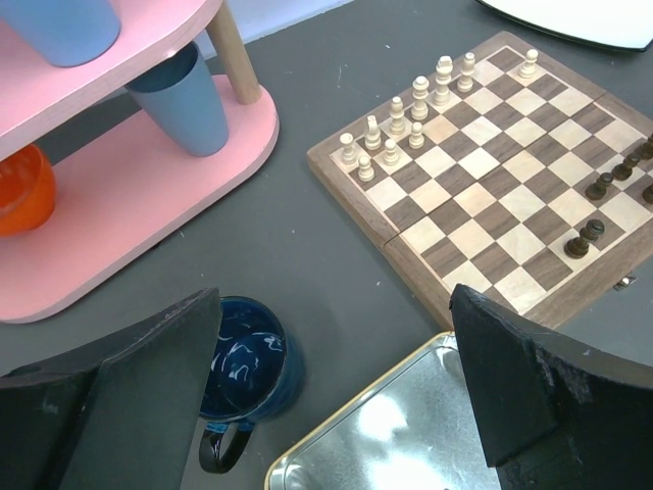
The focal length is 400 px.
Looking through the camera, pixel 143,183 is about 44.6 centimeters away.
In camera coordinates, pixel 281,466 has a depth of 29.2 centimeters.
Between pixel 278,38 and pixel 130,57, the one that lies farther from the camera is pixel 278,38.
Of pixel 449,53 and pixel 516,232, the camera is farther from pixel 449,53.
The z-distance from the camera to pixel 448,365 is 33.1 centimeters.
